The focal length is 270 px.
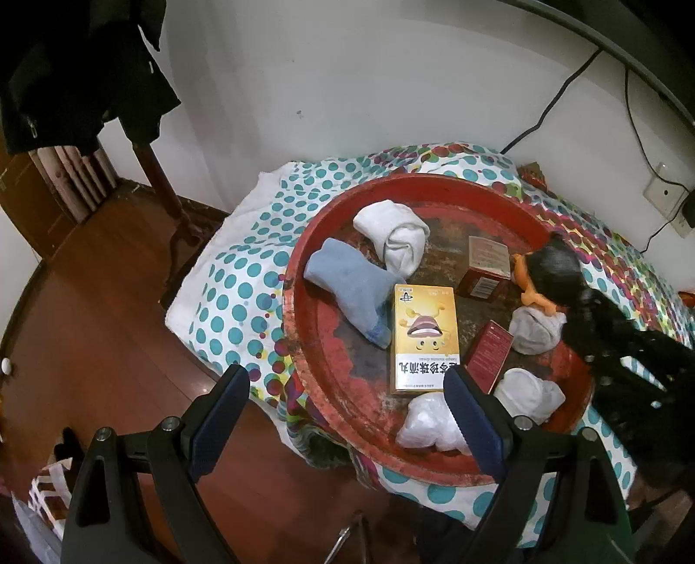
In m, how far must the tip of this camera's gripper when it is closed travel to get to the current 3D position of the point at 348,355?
0.09

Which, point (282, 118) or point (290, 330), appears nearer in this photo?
point (290, 330)

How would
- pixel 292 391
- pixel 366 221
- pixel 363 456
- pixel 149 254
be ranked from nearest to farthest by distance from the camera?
pixel 363 456 → pixel 292 391 → pixel 366 221 → pixel 149 254

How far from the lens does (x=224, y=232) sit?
0.50 m

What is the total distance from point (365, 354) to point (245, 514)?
82.3 centimetres

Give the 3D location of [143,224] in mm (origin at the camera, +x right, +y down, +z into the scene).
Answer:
(-1248, -431, 1256)

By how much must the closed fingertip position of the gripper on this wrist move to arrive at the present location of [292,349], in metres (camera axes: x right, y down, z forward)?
(-0.038, 0.004, 0.055)

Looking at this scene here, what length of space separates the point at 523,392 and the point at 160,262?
4.701ft

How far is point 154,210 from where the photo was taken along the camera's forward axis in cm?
131.1

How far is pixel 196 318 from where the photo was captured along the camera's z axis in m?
0.39

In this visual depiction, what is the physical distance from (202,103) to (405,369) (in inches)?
35.73

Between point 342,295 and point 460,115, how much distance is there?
0.41 metres

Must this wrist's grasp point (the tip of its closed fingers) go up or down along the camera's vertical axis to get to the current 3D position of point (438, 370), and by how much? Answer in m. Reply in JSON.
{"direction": "down", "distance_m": 0.021}

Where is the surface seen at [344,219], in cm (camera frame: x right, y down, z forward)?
(-0.2, -8.2, 28.5)

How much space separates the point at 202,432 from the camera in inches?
2.57

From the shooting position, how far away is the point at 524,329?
0.20m

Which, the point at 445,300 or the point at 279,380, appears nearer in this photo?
the point at 445,300

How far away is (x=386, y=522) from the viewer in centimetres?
58.4

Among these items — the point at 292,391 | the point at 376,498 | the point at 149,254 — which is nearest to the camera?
the point at 292,391

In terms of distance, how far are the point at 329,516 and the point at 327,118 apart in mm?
1064

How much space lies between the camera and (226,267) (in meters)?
0.41

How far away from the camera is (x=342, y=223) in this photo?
28.4cm

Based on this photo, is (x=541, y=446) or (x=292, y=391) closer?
(x=541, y=446)

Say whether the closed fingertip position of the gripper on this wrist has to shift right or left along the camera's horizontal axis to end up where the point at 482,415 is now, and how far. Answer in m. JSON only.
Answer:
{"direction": "right", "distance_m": 0.045}

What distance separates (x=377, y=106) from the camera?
428mm

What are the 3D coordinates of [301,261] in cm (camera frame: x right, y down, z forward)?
(-3.9, -2.8, 22.8)

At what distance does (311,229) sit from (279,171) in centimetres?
45.3
